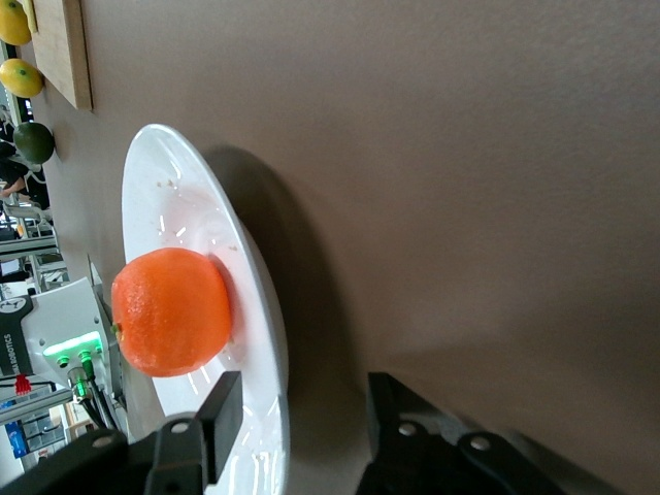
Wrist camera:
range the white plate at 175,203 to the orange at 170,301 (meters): 0.071
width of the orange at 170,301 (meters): 0.062
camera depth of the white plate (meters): 0.249
